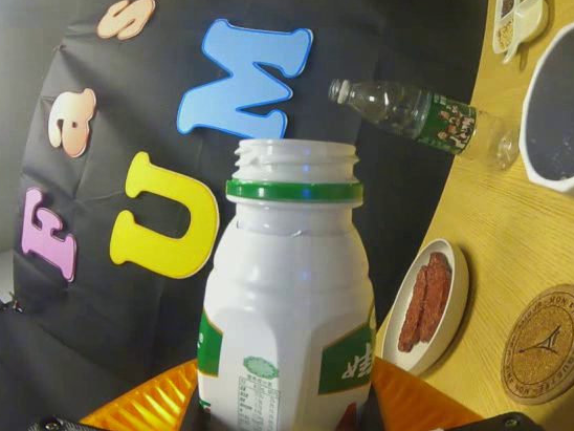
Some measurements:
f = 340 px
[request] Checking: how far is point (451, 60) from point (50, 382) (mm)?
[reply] Roughly 1448 mm in a straight line.
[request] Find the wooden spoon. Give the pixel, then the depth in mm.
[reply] I can't answer that: there isn't a wooden spoon in the photo.
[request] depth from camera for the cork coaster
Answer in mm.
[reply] It's 157 mm away.
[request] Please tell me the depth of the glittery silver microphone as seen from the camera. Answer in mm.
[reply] I can't spot any glittery silver microphone.
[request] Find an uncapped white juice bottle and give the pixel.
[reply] (285, 321)
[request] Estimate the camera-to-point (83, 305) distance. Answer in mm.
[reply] Estimated at 926 mm.
